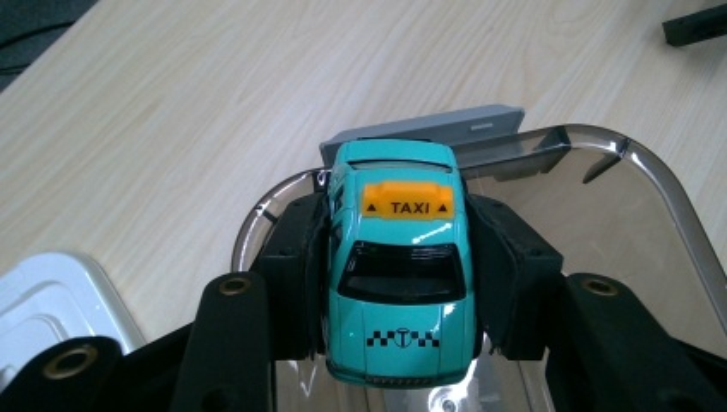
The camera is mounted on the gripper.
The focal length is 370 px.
Grasp planning: width of the toy taxi @ <396, 272>? In centimeters, please.
Answer:
3.4 cm
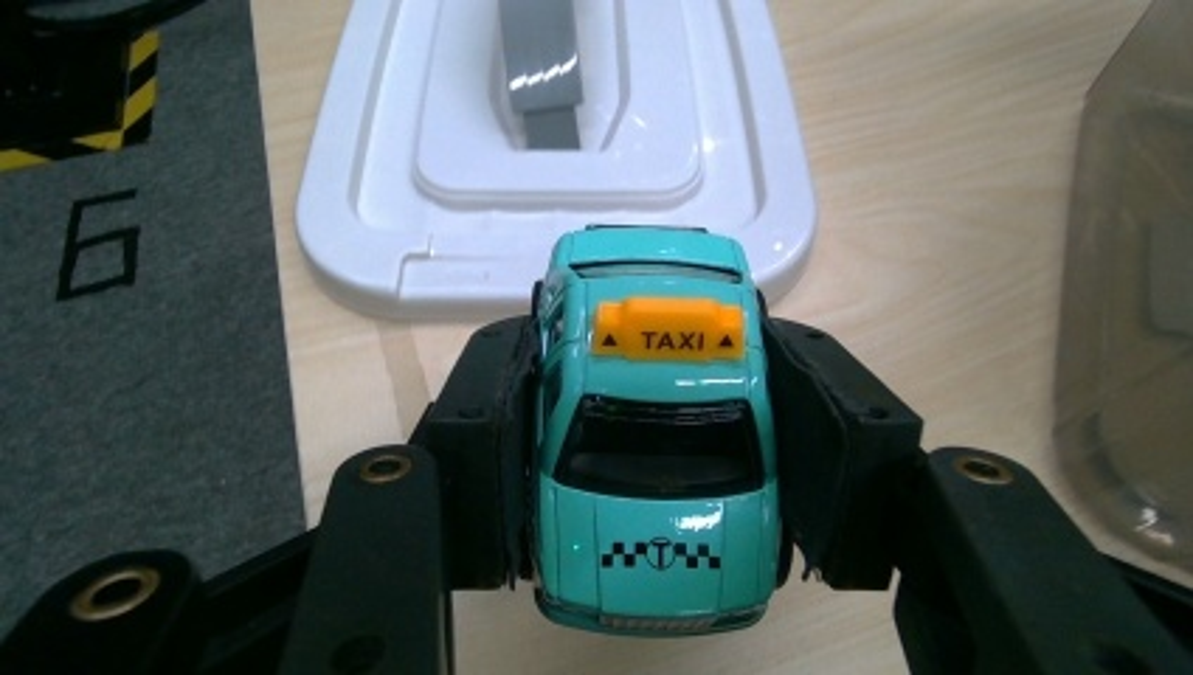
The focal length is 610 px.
Grasp planning: width of the teal toy taxi @ <654, 434>? In centimeters, please.
Answer:
3.4 cm
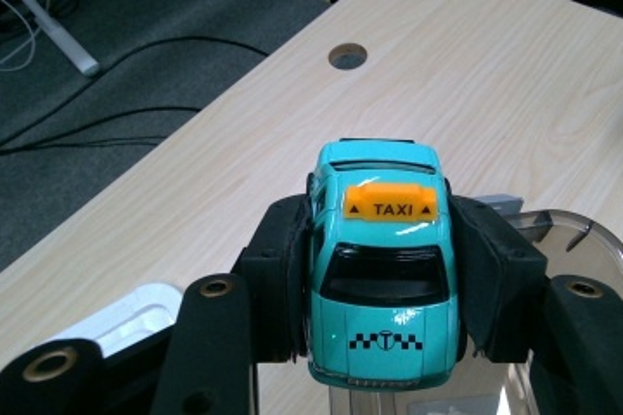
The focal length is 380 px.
Grasp planning: width of the glossy turquoise toy taxi @ <381, 277>? In centimeters, please.
Answer:
3.4 cm
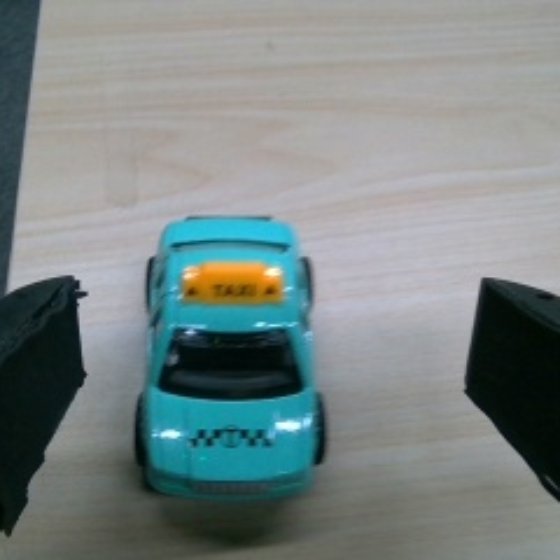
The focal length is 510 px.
Grasp planning: width of the turquoise toy taxi @ <232, 372>? In centimeters, please.
Answer:
3.3 cm
